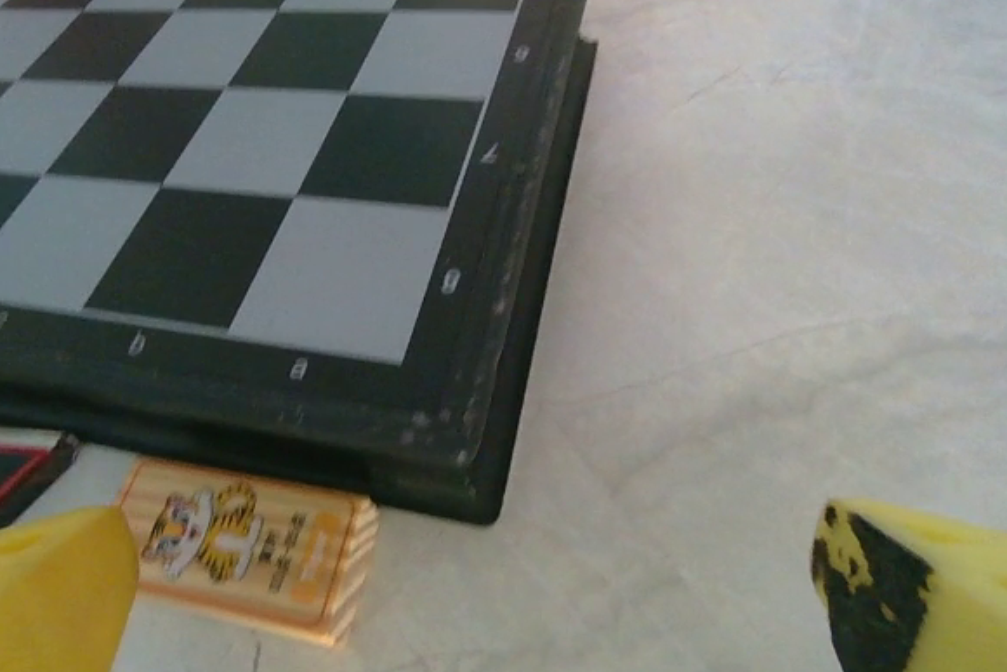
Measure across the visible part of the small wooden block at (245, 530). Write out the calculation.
Real size ≈ 2.8 cm
Opposite edges: (230, 613), (255, 478)
Size in the image = sqrt((255 - 230)^2 + (613 - 478)^2) = 137 px
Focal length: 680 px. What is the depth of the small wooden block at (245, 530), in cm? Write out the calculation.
Distance = focal length * real size / size in the image = 680 * 2.8 / 137 = 13.9 cm
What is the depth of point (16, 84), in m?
0.22
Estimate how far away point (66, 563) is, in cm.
8.0
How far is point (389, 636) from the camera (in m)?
0.14
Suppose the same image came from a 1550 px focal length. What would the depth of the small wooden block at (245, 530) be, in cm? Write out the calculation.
Distance = focal length * real size / size in the image = 1550 * 2.8 / 137 = 31.7 cm
